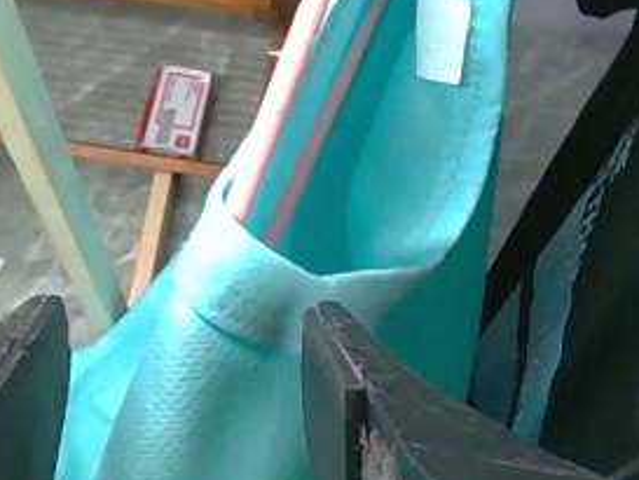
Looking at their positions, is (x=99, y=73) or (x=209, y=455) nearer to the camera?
(x=209, y=455)

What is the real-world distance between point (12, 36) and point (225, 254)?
17.6cm

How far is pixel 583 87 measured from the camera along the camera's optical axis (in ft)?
2.32

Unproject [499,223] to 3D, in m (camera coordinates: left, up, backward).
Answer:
(-0.123, 0.012, -0.653)

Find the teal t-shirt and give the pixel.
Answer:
[378, 202]

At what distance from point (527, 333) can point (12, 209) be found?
1.322ft

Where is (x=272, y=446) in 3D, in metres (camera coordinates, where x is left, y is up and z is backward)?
(0.009, -0.037, -0.170)

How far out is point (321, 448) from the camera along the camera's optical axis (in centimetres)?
12.7

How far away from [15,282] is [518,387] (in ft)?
1.24

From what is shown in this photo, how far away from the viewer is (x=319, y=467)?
0.13 metres

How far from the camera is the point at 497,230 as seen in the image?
64.9cm

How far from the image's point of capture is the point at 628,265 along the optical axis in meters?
0.29

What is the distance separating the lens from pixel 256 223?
0.15 metres

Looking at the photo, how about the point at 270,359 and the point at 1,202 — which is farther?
the point at 1,202

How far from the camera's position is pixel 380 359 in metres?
0.12

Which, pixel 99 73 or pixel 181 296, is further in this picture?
pixel 99 73

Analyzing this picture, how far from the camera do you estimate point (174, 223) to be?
0.63 metres

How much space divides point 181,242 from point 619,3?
0.32 meters
